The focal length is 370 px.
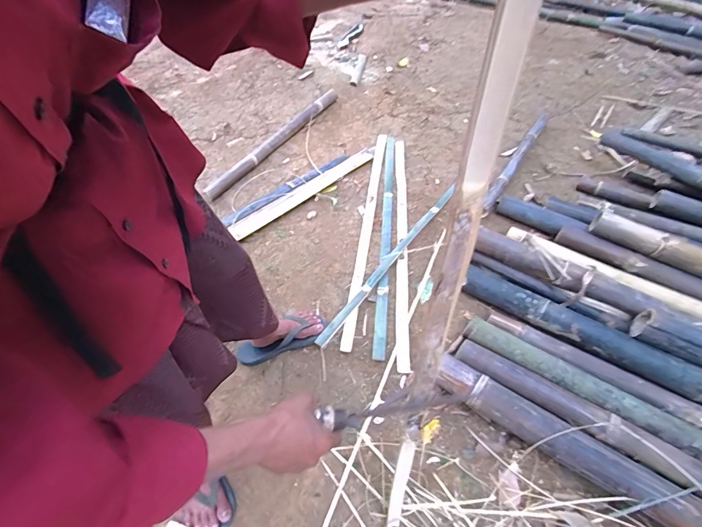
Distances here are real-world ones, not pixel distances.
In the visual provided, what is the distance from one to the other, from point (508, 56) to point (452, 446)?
89.9 cm

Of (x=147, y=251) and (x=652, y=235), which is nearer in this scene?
(x=147, y=251)

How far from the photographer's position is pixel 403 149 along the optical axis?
161.0 cm

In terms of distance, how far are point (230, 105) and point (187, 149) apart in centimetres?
148.6

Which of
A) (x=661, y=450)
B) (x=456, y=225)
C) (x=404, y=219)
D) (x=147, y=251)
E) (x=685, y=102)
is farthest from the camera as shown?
(x=685, y=102)

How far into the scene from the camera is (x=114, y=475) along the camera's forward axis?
256 millimetres

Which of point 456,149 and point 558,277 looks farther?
point 456,149

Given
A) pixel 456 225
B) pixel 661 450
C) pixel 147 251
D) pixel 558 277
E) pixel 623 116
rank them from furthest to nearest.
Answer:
pixel 623 116 > pixel 558 277 > pixel 661 450 > pixel 147 251 > pixel 456 225

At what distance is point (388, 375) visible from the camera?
103.3 cm

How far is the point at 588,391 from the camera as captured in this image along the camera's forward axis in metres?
0.93

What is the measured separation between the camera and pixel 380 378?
3.391 feet

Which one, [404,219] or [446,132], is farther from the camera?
[446,132]

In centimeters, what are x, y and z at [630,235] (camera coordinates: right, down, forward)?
(85.9, -8.8, 113.6)

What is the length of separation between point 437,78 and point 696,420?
179.7 cm

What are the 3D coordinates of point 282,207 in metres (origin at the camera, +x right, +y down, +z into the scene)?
(-0.267, -0.217, 1.434)

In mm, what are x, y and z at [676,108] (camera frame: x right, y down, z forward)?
(1717, -819, 1950)

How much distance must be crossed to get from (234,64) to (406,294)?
5.361ft

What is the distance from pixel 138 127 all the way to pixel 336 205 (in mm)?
1093

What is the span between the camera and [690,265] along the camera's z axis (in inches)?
43.23

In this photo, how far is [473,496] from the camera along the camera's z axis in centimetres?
85.3

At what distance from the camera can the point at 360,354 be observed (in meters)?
1.09

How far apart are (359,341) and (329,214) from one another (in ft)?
1.78

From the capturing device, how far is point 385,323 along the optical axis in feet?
3.70
